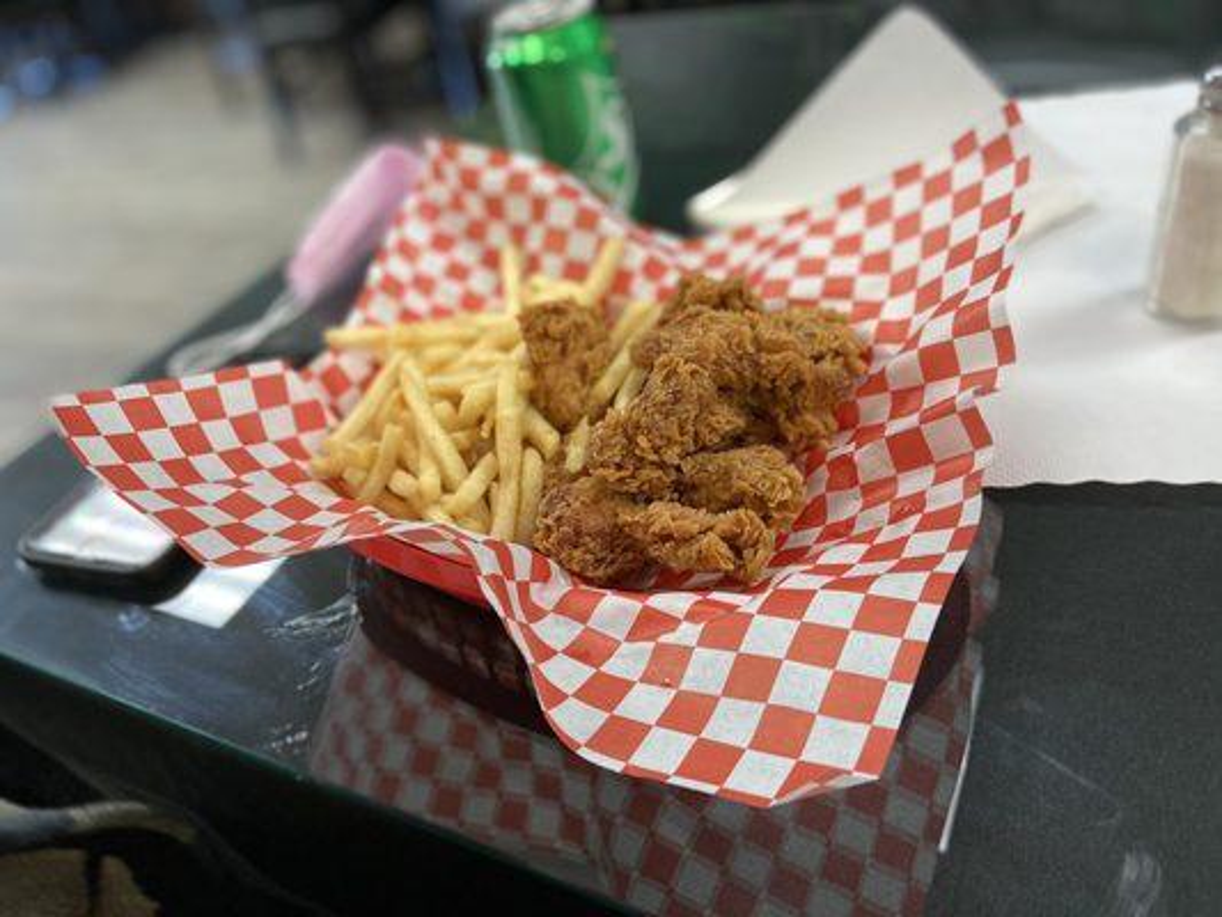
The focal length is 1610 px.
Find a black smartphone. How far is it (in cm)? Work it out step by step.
Pixel: (102, 544)
Endpoints: (26, 533), (189, 562)
Span in the image = sqrt((189 - 26)**2 + (562 - 533)**2) = 166 px
True span ~ 6.6 cm
Distance from the camera = focal length * true span / span in the image = 1610 * 6.6 / 166 = 64.0 cm
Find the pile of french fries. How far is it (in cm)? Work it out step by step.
Pixel: (471, 409)
Endpoints: (347, 491), (654, 303)
Span in the image = sqrt((654 - 347)**2 + (491 - 303)**2) = 360 px
True span ~ 13.9 cm
Distance from the camera = focal length * true span / span in the image = 1610 * 13.9 / 360 = 62.2 cm
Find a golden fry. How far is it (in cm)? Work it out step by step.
Pixel: (507, 448)
Endpoints: (505, 537), (510, 361)
Span in the image = sqrt((510 - 505)**2 + (537 - 361)**2) = 176 px
True span ~ 6.6 cm
Distance from the camera = focal length * true span / span in the image = 1610 * 6.6 / 176 = 60.4 cm
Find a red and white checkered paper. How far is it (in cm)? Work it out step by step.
Pixel: (688, 636)
Endpoints: (69, 443), (984, 464)
Span in the image = sqrt((984 - 69)**2 + (464 - 443)**2) = 915 px
True span ~ 32.6 cm
Distance from the camera = focal length * true span / span in the image = 1610 * 32.6 / 915 = 57.4 cm
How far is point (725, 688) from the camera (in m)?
0.509
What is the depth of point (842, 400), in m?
0.605
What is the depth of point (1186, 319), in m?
0.647
